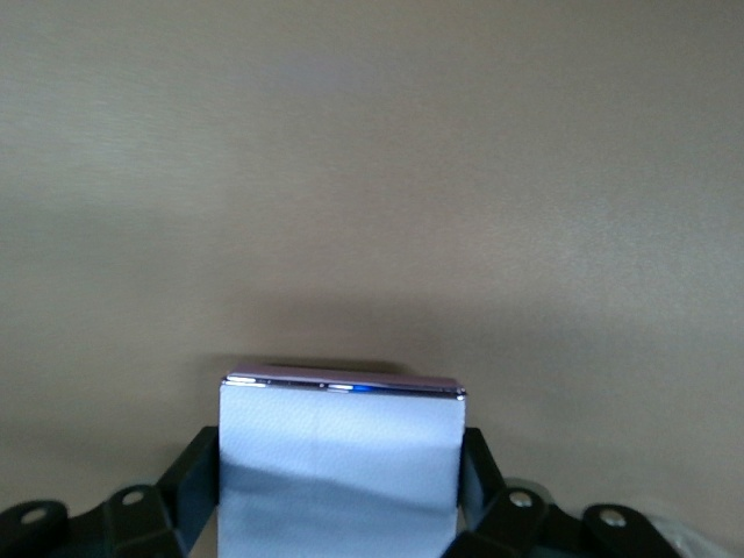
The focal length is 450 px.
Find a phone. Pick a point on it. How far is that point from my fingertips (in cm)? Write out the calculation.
Where the fingertips would meet: pixel (345, 444), depth ≈ 16.4 cm
Phone: pixel (340, 462), depth ≈ 13.8 cm
Forward = object depth − fingertip depth = 13.8 − 16.4 = -2.6 cm
Right of the fingertips ≈ 0.0 cm
Down from the fingertips ≈ -0.4 cm
Distance = √(forward² + right² + down²) = √((-2.6)² + 0.0² + (-0.4)²) = 2.6 cm
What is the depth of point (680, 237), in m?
0.171
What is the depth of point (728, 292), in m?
0.175
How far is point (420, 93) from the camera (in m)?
0.157
